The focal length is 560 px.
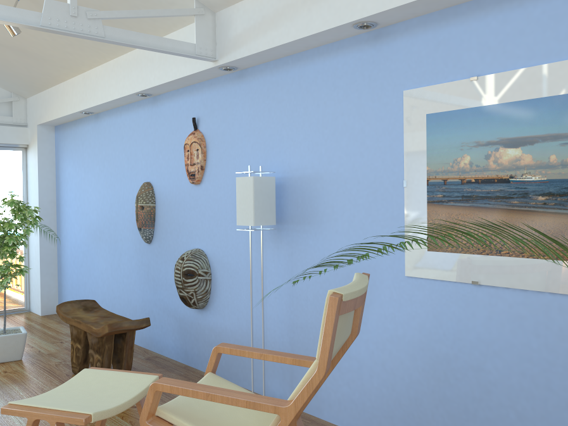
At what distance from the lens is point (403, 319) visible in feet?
9.46

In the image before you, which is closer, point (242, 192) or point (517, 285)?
point (517, 285)

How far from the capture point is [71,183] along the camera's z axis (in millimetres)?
6211

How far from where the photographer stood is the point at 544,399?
2351 mm

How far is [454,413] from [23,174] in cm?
582

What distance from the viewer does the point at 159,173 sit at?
4.72 m

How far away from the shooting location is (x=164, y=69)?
4.23 metres

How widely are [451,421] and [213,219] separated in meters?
2.18

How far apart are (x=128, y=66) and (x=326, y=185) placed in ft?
7.70

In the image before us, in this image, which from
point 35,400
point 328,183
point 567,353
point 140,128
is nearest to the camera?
point 567,353

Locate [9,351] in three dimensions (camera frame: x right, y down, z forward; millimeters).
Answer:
(-2247, 1137, 4597)

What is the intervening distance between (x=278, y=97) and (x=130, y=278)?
8.24 ft

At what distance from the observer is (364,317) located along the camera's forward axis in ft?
10.1

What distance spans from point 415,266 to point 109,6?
2836 mm

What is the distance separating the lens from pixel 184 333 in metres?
4.49

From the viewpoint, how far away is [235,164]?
3923 mm

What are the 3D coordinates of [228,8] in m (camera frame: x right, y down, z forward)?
(-0.35, -1.31, 3.60)

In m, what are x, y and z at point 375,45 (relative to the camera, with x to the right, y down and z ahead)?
(0.49, -0.89, 2.97)

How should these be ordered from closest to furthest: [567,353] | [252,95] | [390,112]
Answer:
1. [567,353]
2. [390,112]
3. [252,95]

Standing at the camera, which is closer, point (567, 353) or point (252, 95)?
point (567, 353)

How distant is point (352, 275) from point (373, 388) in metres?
0.62

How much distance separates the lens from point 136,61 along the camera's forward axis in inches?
180

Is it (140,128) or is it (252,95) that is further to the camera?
(140,128)
